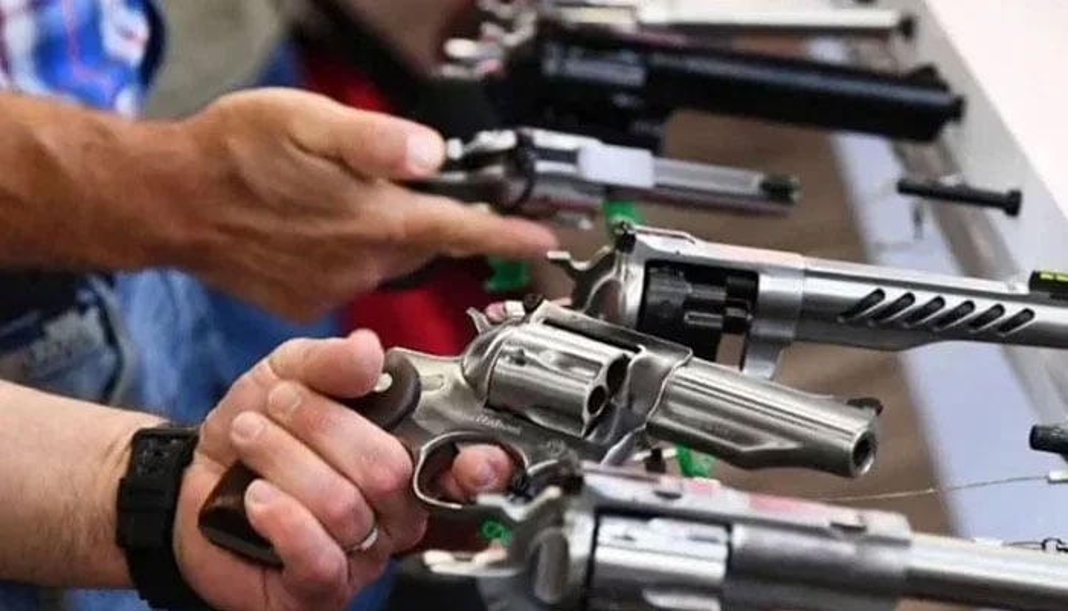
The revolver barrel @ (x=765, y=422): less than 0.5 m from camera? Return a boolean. False
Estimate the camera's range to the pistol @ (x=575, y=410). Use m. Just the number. 0.860
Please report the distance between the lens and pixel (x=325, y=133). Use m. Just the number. 1.172
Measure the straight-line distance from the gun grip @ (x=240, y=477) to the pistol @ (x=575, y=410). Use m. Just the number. 0.128
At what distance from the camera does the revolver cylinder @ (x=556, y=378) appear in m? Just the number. 0.863
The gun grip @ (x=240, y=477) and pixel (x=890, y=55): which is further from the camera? pixel (x=890, y=55)
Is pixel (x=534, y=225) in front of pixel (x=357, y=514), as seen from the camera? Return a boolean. False
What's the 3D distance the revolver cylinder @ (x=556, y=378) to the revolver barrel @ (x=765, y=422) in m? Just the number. 0.075
